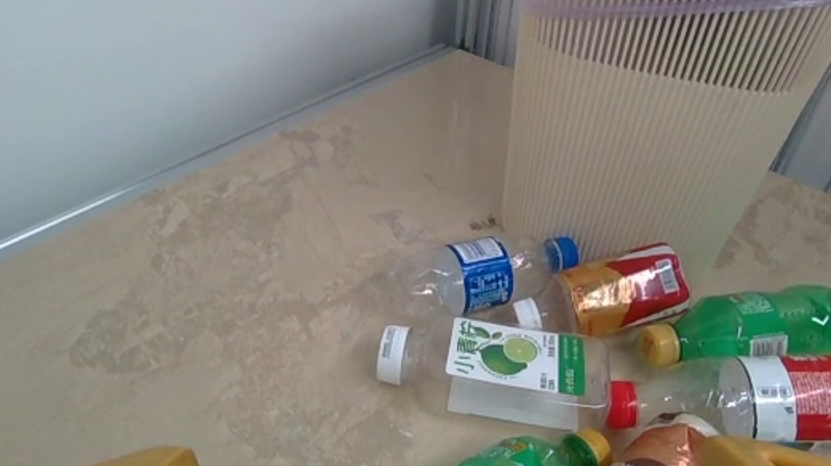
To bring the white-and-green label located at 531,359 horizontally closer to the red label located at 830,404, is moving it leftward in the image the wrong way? Yes
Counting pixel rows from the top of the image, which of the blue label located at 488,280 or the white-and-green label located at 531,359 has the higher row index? The white-and-green label
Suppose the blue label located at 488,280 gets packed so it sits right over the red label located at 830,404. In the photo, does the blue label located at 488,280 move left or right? Right
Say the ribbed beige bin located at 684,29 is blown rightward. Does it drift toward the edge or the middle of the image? The edge
